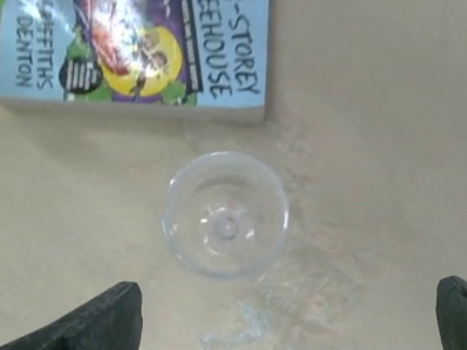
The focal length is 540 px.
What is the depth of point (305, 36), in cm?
44.5
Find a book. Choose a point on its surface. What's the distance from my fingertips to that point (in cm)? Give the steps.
Where the fingertips would meet: at (285, 281), depth ≈ 15.0 cm
Book: at (113, 28), depth ≈ 40.5 cm
Forward = object depth - fingertip depth = 40.5 - 15.0 = 25.5 cm
Right of the fingertips ≈ -13.2 cm
Down from the fingertips ≈ -16.4 cm
Straight-line distance = √(forward² + right² + down²) = √(25.5² + (-13.2)² + (-16.4)²) = 33.1 cm
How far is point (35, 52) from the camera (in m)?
0.395
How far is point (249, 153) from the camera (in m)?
0.430
